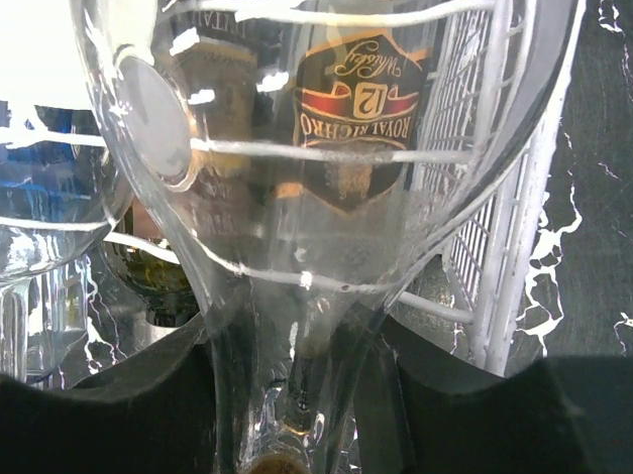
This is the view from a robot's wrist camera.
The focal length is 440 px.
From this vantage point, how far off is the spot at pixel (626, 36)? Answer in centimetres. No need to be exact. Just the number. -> 21
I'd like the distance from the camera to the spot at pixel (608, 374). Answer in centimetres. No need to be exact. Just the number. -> 4
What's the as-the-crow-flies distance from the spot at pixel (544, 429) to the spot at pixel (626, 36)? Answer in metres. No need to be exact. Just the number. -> 0.24
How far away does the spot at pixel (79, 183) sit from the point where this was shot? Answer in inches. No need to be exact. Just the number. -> 6
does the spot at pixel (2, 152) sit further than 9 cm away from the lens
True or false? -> True
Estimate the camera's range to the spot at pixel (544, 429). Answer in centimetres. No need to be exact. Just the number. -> 4
